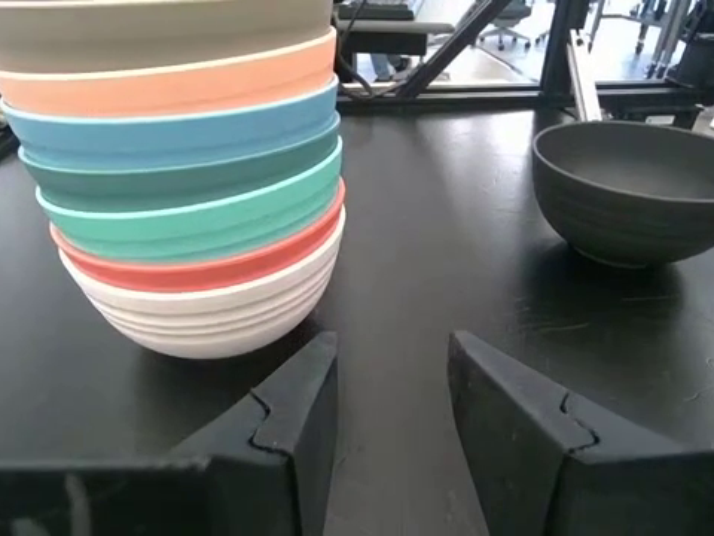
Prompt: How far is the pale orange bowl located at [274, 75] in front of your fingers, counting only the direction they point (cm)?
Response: 9.0 cm.

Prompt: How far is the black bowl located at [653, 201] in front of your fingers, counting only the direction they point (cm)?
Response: 17.6 cm.

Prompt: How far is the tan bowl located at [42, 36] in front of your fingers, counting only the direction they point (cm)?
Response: 6.7 cm.

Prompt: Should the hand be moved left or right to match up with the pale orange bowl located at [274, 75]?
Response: Left.

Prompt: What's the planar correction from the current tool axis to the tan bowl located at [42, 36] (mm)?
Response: 107 mm to the left / 74 mm up.

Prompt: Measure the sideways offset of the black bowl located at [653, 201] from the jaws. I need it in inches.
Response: 6.4 in to the right.

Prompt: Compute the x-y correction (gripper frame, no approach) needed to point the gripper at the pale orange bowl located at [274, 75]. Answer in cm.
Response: 3.8 cm to the left / 6.3 cm up.

